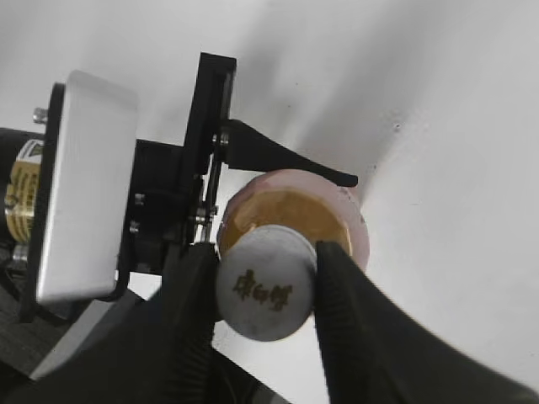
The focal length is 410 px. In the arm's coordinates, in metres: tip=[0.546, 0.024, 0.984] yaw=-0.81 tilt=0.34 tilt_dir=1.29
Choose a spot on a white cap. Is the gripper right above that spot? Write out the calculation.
White cap: pixel (266, 273)
Spot straight below the gripper: (267, 273)
Gap right in the picture ≈ 0.003 m
Gap up in the picture ≈ 0.009 m
Picture right, in the arm's axes = (cos(yaw), sin(yaw)) = (cos(-0.81), sin(-0.81)) = (0.689, -0.724)
Picture up, in the arm's axes = (-sin(yaw), cos(yaw)) = (0.724, 0.689)
Move = gap right · picture right + gap up · picture up = 0.003 · (0.689, -0.724) + 0.009 · (0.724, 0.689) = (0.009, 0.004) m
New position = tip + move = (0.546, 0.024) + (0.009, 0.004) = (0.555, 0.028) m
Length of the move = √(0.009² + 0.004²) = 0.010 m
Lined up (within 0.02 m)? 0.010 < 0.02, so yes
